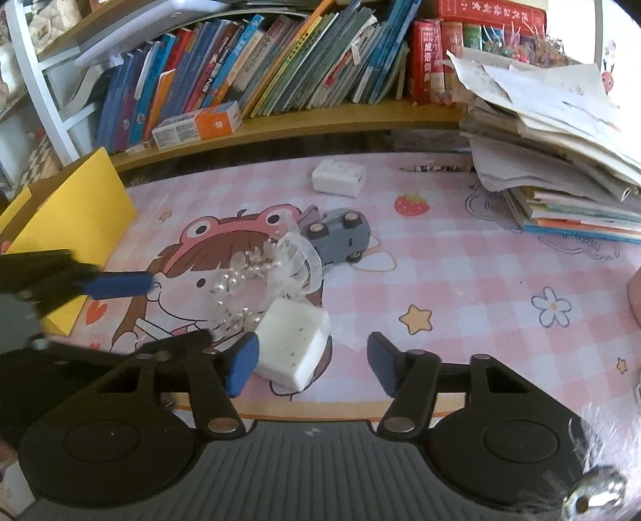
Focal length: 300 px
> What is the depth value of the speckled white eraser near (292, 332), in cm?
Approximately 19.1 centimetres
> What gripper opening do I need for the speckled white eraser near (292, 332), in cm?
Approximately 4.7 centimetres
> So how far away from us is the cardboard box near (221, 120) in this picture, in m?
Approximately 0.404 metres
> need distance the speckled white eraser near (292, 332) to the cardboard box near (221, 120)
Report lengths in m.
Approximately 0.363 metres
